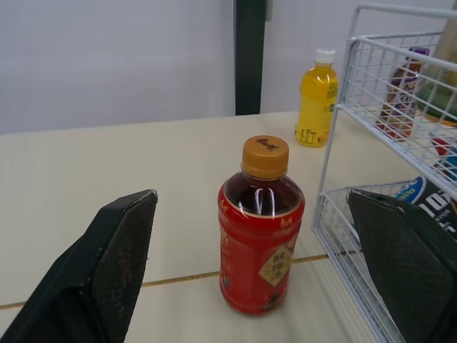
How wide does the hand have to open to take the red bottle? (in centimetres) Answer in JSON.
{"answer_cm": 5.5}
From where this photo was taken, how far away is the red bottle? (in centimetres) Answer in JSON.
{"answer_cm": 18.2}
